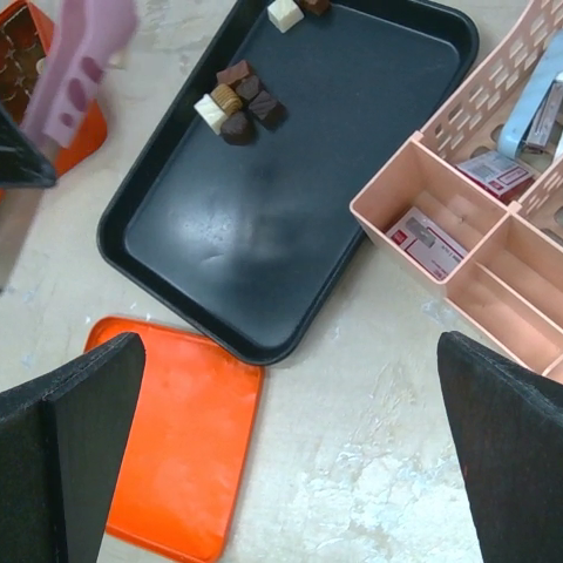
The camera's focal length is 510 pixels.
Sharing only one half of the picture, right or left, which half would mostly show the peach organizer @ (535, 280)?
right
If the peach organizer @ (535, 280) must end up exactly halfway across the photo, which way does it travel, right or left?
left
